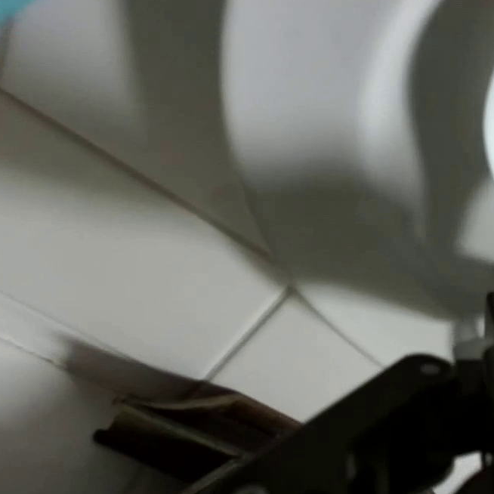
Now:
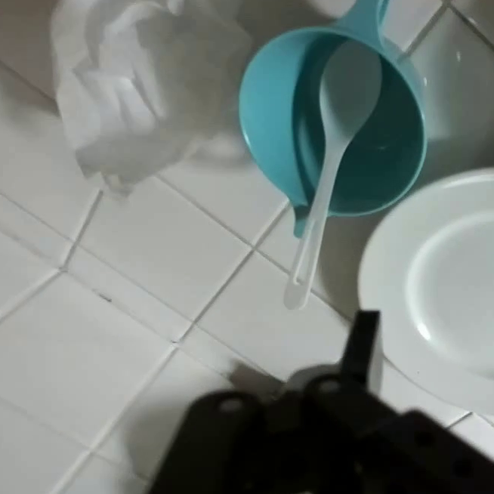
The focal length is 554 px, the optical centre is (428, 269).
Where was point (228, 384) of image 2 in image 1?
[65, 375]
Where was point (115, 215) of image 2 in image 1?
out of view
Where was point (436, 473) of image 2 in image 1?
on the gripper
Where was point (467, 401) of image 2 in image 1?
out of view
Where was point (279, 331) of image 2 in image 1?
[118, 280]
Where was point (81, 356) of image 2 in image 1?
out of view
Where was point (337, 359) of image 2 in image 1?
[245, 330]
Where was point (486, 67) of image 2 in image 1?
out of view
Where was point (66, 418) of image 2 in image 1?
out of view
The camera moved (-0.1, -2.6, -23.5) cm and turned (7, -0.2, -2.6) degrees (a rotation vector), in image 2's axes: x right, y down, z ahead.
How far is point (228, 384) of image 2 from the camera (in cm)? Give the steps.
In image 1: (65, 375)
Lens distortion: small
Without the rotation = (65, 375) rotated by (-7, 0.2, 2.6) degrees = (51, 430)
Shift in x = 51 - 228 = -177 px
Pixels from centre = 51 - 428 = -377 px
Depth = (focal length × move right - pixels from centre × move ahead) / shift = (554 × (-0.1) - (-377) × (-23.5)) / (-177) = (-55.4 - 8859.5) / (-177) = -8914.9 / (-177) = 50.4 cm
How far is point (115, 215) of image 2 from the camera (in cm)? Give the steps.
In image 1: out of view, so can't triangulate
Estimated depth ≈ 41.8 cm
